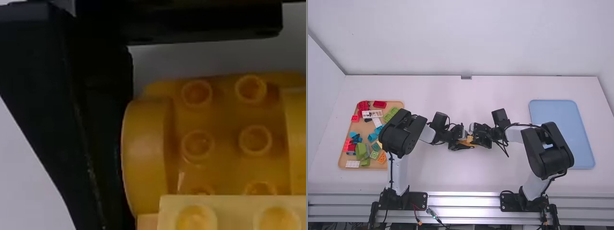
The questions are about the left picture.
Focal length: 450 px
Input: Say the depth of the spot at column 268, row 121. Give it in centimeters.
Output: approx. 10.8cm
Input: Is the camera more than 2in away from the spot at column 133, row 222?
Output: yes
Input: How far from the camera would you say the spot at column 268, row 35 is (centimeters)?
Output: approx. 13.3cm
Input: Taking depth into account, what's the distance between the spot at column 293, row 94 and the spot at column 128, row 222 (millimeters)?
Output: approx. 53mm
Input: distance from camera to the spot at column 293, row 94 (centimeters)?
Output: approx. 10.5cm
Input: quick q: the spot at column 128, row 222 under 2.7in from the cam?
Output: no
